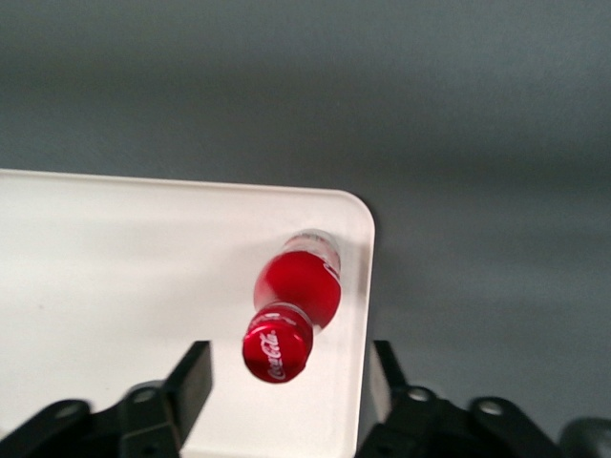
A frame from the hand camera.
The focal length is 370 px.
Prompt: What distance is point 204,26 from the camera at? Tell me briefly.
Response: The camera sees point 204,26 at a depth of 31.1 cm.

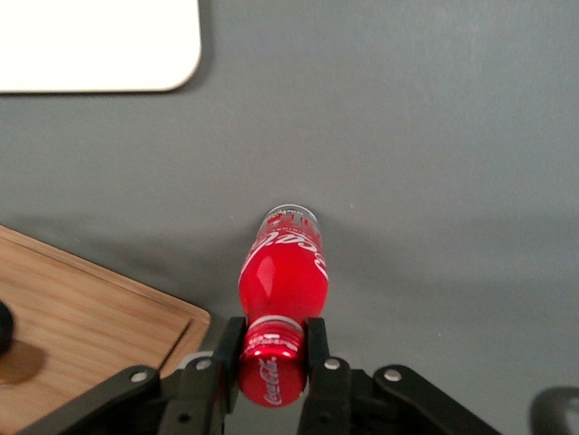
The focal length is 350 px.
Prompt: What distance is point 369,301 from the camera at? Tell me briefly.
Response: The camera sees point 369,301 at a depth of 33.3 cm.

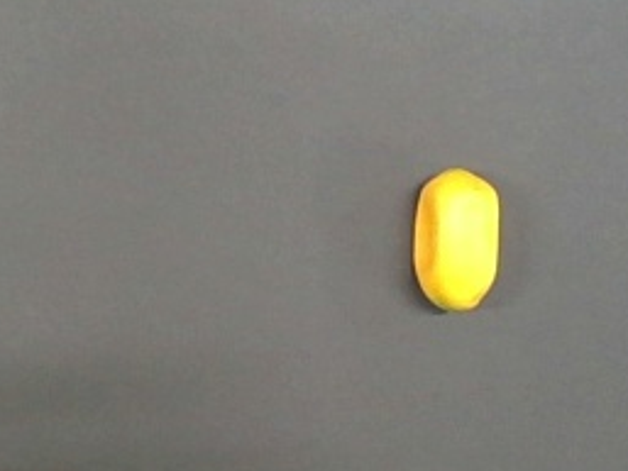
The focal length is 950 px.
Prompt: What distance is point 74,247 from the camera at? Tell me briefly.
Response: The camera sees point 74,247 at a depth of 57.1 cm.

